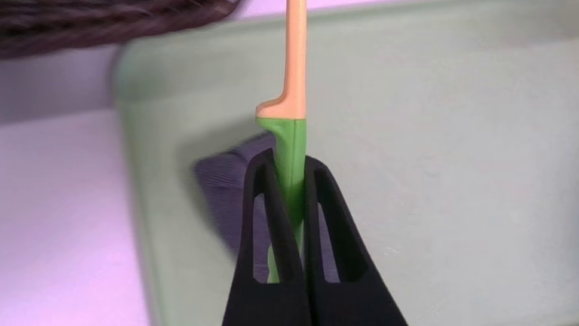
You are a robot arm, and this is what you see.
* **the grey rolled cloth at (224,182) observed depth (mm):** 217
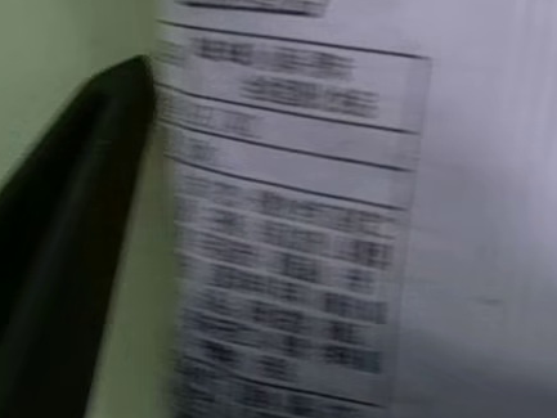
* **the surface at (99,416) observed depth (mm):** 149
